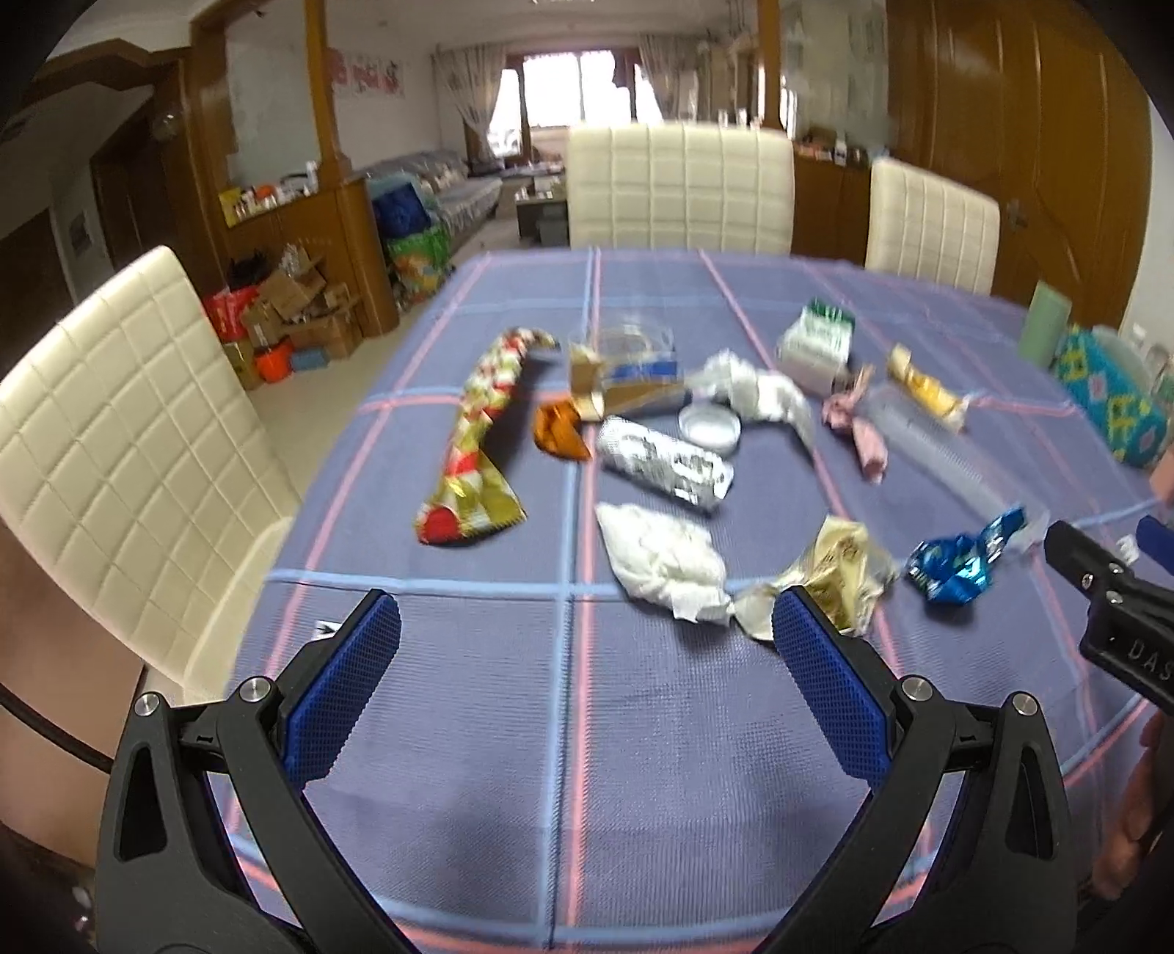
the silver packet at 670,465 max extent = 80 millimeters.
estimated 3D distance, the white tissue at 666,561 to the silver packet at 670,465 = 65 millimeters.
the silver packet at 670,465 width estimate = 30 millimeters.
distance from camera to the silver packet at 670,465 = 240 millimeters.
